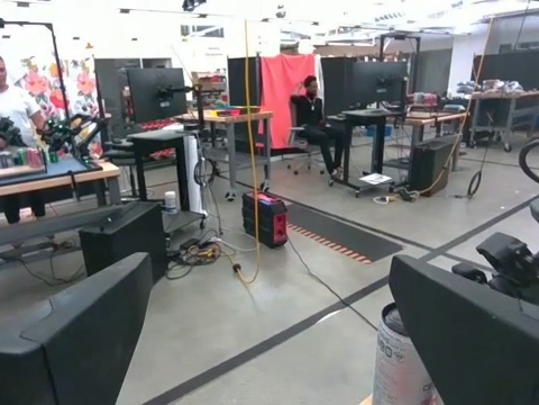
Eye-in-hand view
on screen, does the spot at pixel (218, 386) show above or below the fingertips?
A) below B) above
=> A
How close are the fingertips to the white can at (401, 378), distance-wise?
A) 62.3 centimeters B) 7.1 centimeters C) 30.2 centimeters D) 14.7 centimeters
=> C
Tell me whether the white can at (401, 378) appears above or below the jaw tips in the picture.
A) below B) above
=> A
